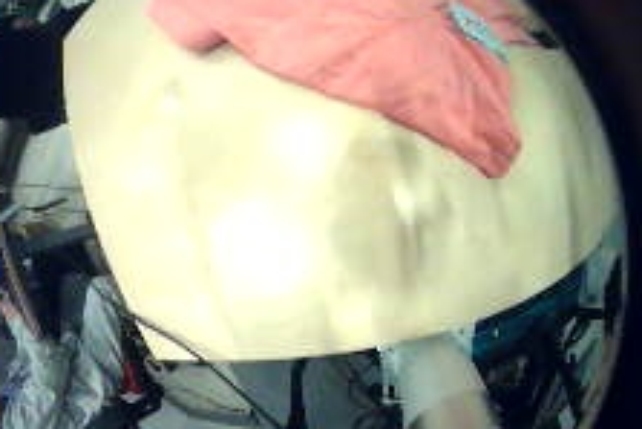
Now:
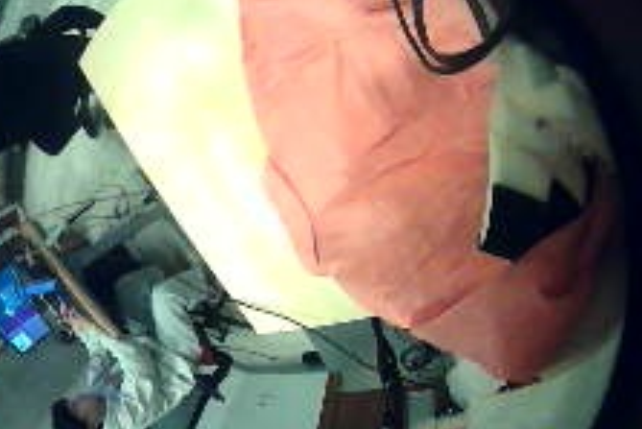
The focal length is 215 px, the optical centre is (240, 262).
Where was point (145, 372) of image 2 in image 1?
[53, 380]
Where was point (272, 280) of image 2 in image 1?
[163, 283]
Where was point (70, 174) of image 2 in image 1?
[58, 168]
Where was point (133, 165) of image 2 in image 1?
hidden
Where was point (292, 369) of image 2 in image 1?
[236, 423]
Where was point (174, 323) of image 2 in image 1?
[100, 339]
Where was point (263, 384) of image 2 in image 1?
out of view
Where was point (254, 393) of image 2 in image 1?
out of view
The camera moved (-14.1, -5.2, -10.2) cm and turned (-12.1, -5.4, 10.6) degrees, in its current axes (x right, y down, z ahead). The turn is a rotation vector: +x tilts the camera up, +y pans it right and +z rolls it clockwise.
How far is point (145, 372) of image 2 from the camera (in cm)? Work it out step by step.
Same point in image 1: (53, 380)
Lens distortion: too large to triangulate
Depth ≈ 85.9 cm
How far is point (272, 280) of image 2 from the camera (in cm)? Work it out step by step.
Same point in image 1: (163, 283)
Lens distortion: small
Corrected for the turn = (163, 283) rotated by (12.1, 5.4, -10.6) degrees = (186, 249)
Disparity in x = 186 - 272 = -86 px
Pixels from centre = 186 - 240 = -54 px
Depth = (focal length * move right - pixels from centre * move ahead) / disparity = (215 * (-14.1) - (-54) * (-10.2)) / (-86) = (-3031.5 - 550.8) / (-86) = -3582.3 / (-86) = 41.7 cm
